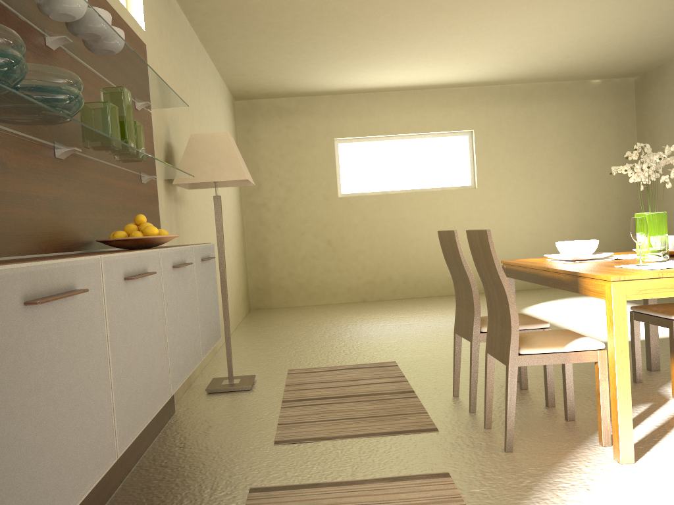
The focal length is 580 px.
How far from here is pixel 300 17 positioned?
5.25 m

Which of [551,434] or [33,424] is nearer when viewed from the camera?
[33,424]

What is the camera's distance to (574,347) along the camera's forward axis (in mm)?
2621

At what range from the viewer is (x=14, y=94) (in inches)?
53.6

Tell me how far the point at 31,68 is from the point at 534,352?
7.29 feet

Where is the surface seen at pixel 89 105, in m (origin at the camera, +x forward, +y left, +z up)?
(2.15, 0.91, 0.54)

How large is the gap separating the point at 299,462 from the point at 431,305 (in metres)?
5.14

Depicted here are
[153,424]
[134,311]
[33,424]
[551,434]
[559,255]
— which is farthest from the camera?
[559,255]

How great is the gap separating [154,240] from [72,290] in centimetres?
101

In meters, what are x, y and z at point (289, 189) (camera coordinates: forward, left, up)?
(8.35, 0.68, 0.90)

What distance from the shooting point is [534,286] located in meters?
8.55

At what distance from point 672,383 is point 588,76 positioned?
6.20 meters

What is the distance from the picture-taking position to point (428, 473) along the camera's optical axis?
2473 millimetres

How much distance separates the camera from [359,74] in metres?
7.33

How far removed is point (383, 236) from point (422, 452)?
5.83 meters

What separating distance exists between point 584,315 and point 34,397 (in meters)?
5.84

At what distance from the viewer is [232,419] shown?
340cm

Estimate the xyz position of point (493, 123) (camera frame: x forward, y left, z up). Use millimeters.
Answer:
(8440, -2270, 1870)

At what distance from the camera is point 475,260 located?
2924 millimetres

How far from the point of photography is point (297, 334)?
6.13 metres

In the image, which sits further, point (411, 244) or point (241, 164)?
point (411, 244)

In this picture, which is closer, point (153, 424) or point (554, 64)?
point (153, 424)

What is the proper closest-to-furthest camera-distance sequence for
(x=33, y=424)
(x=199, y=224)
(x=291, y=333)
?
(x=33, y=424) → (x=199, y=224) → (x=291, y=333)
